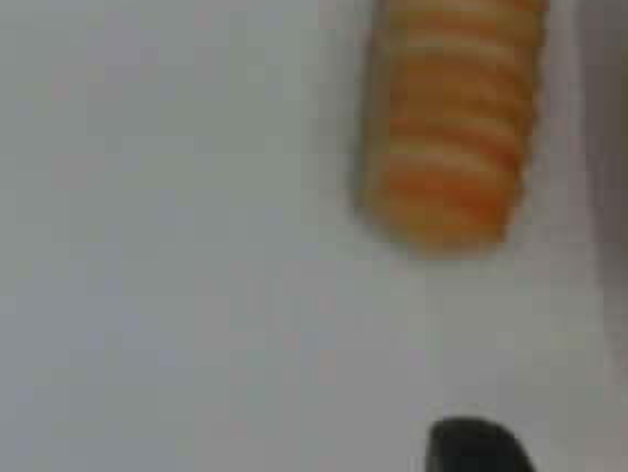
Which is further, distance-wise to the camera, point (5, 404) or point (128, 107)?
point (128, 107)

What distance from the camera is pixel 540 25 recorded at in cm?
52.2

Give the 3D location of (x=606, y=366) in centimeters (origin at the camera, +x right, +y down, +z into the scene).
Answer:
(10.5, 4.7, 50.4)

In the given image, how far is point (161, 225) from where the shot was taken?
1.660ft

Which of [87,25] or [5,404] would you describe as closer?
[5,404]

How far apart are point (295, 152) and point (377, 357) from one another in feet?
0.280

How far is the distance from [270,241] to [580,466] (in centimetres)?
13.5

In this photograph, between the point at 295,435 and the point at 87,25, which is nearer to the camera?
the point at 295,435

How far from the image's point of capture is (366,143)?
1.660 ft

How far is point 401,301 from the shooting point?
505mm

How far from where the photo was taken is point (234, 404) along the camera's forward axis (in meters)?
0.485

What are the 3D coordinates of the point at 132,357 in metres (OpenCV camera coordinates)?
(-0.065, 0.044, 0.487)

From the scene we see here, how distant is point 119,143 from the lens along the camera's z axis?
1.692ft

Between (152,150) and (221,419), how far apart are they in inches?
4.23

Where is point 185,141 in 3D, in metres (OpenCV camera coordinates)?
(-0.049, -0.036, 0.519)

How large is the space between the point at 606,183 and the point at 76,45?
0.211 m

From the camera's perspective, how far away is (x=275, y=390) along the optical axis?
0.488 meters

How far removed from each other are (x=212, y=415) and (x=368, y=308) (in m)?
0.070

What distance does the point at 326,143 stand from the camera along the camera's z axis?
0.524 meters

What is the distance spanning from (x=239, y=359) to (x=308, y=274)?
41 millimetres

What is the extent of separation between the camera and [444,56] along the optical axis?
0.497 m
